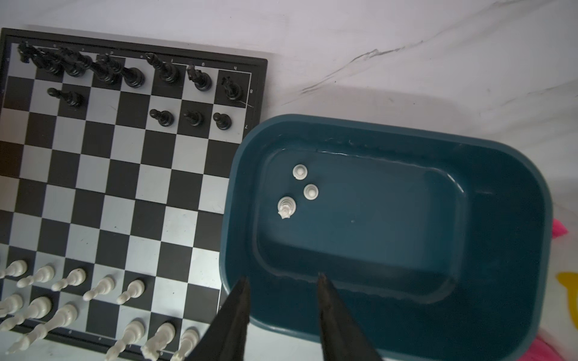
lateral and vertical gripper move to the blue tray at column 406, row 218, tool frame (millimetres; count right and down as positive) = +136, +52
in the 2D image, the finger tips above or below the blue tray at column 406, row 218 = below
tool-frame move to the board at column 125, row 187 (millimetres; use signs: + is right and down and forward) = -167, +27, +129
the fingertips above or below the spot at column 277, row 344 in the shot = above
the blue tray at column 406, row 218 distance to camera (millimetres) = 216
